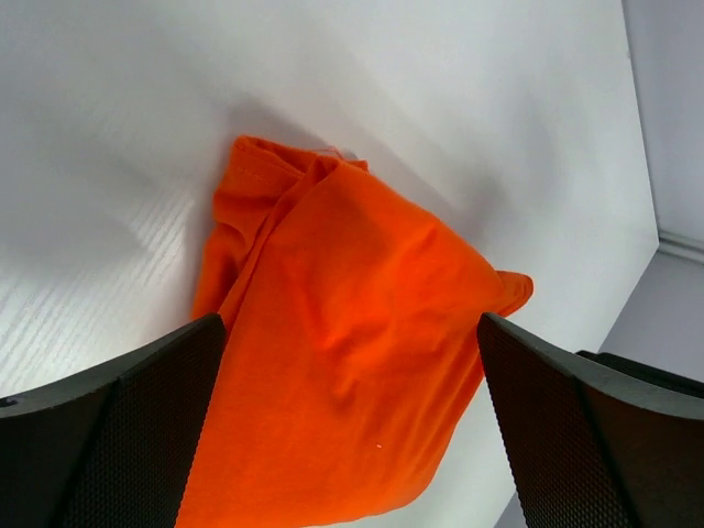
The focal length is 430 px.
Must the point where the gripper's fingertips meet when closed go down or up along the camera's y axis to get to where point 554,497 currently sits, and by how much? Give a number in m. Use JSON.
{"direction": "down", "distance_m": 0.031}

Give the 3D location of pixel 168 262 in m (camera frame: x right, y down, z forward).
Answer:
(-0.075, -0.007, 0.184)

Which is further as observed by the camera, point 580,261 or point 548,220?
point 580,261

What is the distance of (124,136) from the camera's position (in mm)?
157

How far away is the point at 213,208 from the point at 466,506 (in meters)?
0.522

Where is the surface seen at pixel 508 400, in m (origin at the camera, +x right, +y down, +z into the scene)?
(0.046, 0.035, 0.122)

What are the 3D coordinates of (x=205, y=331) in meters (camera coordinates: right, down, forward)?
(-0.043, 0.016, 0.133)

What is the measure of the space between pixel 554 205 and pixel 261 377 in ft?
1.053

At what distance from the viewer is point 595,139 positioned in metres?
0.399

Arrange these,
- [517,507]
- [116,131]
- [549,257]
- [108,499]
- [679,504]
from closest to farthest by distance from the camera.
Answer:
[679,504]
[108,499]
[116,131]
[549,257]
[517,507]

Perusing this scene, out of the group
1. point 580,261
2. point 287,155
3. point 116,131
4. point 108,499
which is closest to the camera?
point 108,499

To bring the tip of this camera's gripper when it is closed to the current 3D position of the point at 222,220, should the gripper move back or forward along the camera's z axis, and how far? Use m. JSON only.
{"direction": "forward", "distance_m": 0.028}

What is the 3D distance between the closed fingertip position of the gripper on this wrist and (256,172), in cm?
7.5

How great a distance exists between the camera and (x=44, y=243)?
0.154m

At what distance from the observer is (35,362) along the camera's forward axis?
0.166 metres

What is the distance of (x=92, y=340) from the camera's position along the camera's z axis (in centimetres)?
17.6

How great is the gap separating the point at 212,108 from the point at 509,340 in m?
0.139

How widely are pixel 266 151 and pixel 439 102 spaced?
124mm

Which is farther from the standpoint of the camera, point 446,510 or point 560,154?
point 446,510

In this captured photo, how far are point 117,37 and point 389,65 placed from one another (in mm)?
127

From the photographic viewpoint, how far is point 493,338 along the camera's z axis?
13.6cm

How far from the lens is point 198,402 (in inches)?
5.03

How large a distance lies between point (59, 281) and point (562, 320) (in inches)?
20.19

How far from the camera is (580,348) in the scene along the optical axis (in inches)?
23.88

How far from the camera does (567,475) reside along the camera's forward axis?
8.9 cm

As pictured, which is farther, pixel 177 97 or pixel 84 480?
pixel 177 97

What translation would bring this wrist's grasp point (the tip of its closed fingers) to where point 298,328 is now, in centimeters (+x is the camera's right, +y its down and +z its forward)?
(-2.0, 0.6, 5.2)
